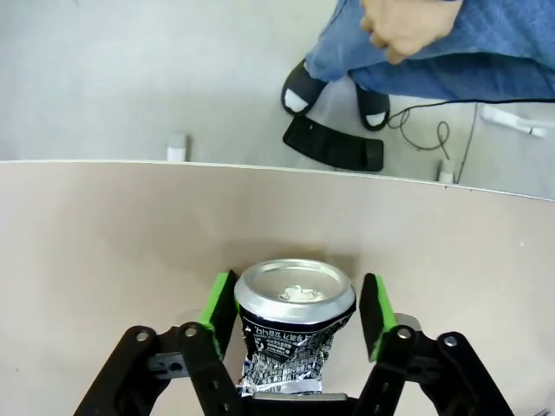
From where the picture was taken, the spot at pixel (401, 97) is about 39.4 in away.
The Euclidean distance from the spot at pixel (475, 117) to the dented dark drink can seen at (294, 297) measures 51.3 in.
Comparing the spot at pixel (475, 117) and the dented dark drink can seen at (294, 297), the more distant object is the spot at pixel (475, 117).
The 3D distance between the spot at pixel (312, 237) and the spot at pixel (237, 44) comes to 36.0 in.
